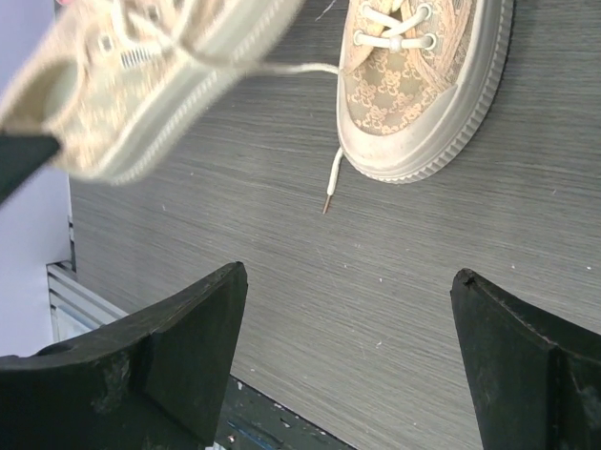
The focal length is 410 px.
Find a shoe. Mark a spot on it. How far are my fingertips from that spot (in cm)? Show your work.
Where the fingertips would meet: at (347, 276), depth ≈ 14.9 cm
Shoe: at (426, 39), depth ≈ 22.7 cm
Forward = object depth - fingertip depth = 22.7 - 14.9 = 7.8 cm
Right of the fingertips ≈ 4.2 cm
Down from the fingertips ≈ -12.1 cm
Total distance = √(forward² + right² + down²) = √(7.8² + 4.2² + (-12.1)²) = 15.0 cm
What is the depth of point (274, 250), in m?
0.39
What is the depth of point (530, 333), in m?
0.09
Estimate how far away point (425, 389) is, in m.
0.33
